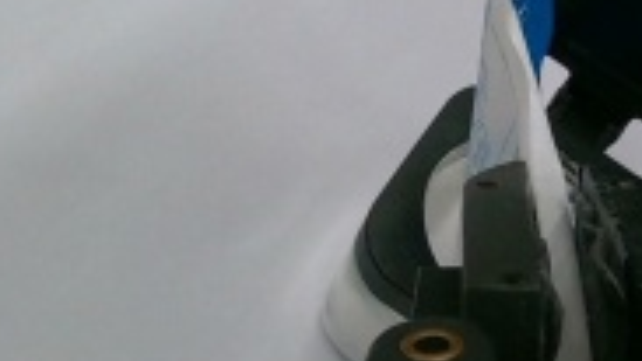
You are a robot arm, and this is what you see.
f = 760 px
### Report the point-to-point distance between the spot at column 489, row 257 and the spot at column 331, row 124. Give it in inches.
8.7

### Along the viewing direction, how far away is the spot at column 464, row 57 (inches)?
12.9

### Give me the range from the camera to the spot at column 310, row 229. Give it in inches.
11.1

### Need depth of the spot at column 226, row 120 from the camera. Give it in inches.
11.7

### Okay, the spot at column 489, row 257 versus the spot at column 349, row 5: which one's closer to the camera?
spot at column 489, row 257

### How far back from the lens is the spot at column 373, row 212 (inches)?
7.8

